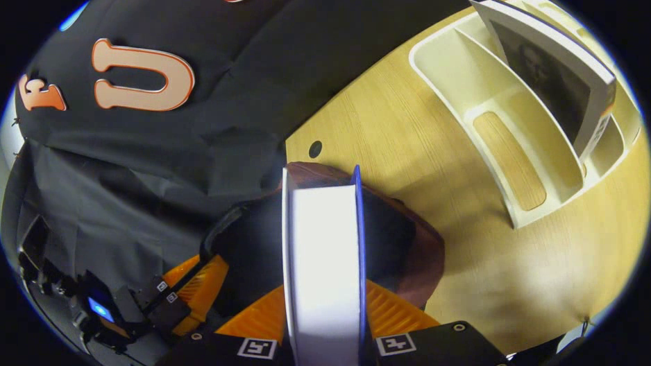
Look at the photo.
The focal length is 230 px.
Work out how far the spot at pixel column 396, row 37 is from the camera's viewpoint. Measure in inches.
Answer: 17.3 inches
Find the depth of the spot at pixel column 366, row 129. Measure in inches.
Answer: 20.5 inches
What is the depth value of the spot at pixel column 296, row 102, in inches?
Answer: 24.2 inches
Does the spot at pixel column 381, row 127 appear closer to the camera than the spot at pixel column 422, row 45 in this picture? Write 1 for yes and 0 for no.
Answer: 0
